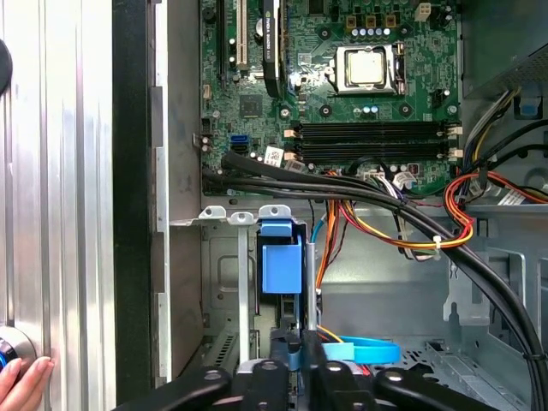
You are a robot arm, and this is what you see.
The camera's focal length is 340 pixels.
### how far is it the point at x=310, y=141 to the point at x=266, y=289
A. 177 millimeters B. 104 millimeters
A

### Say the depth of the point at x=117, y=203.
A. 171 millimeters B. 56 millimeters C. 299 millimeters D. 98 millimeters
A

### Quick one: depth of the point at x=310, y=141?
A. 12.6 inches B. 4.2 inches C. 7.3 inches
A

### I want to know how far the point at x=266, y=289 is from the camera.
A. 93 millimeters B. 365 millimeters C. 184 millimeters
C

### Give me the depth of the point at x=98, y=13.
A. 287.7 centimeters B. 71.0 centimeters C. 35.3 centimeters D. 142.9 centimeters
C

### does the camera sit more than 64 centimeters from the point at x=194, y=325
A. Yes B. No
B

